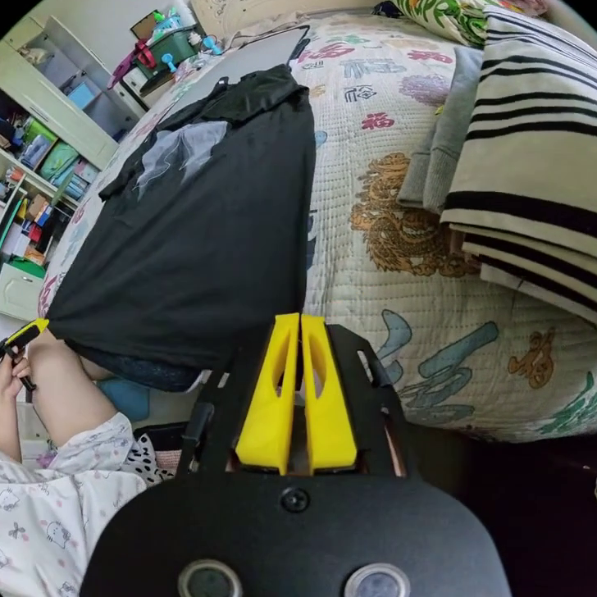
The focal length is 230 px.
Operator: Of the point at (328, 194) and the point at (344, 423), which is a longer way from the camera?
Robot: the point at (328, 194)
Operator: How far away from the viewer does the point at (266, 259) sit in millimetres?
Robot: 281 millimeters
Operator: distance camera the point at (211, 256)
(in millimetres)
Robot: 299 millimeters
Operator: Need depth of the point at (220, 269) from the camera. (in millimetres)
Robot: 291 millimeters
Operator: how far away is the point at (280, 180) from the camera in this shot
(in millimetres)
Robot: 314 millimeters
